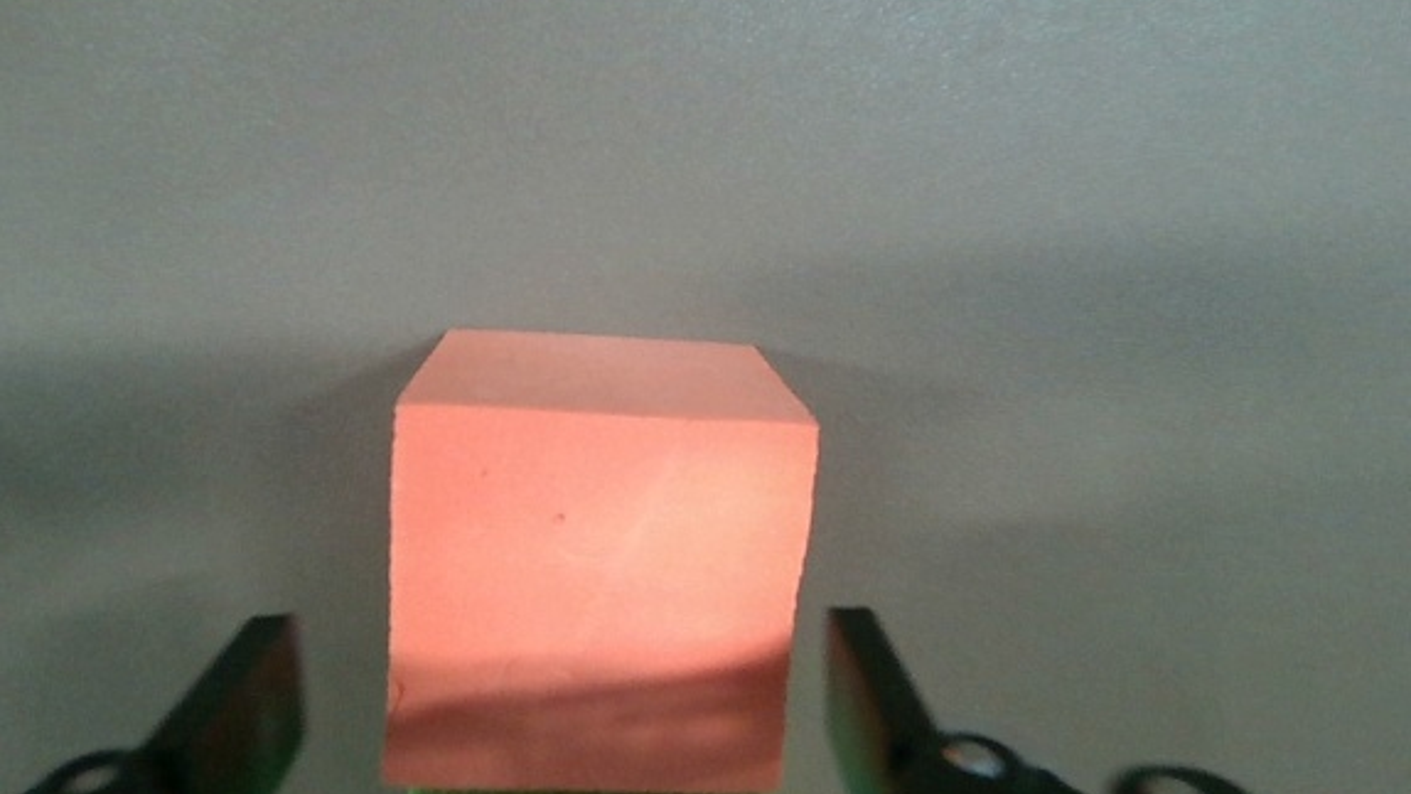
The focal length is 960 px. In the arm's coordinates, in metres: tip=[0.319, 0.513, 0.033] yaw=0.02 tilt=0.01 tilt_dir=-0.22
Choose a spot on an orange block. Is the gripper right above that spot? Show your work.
Orange block: at (601, 549)
Spot straight below the gripper: (567, 628)
Gap right in the image ≈ 0.006 m
Gap up in the image ≈ 0.024 m
Image right, in the arm's axes = (cos(yaw), sin(yaw)) = (cos(0.02), sin(0.02)) = (1.000, 0.020)
Image up, in the arm's axes = (-sin(yaw), cos(yaw)) = (-0.020, 1.000)
Move = gap right · image right + gap up · image up = 0.006 · (1.000, 0.020) + 0.024 · (-0.020, 1.000) = (0.006, 0.024) m
New position = tip + move = (0.319, 0.513) + (0.006, 0.024) = (0.325, 0.537) m
Distance to move = √(0.006² + 0.024²) = 0.025 m
Lined up (within 0.02 m)? 0.025 ≥ 0.02, so no
